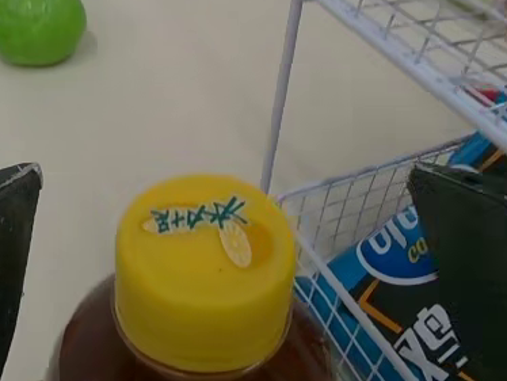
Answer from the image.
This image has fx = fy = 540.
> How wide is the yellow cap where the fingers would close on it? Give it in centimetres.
2.6
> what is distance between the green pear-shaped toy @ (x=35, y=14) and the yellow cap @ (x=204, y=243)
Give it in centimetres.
32.7
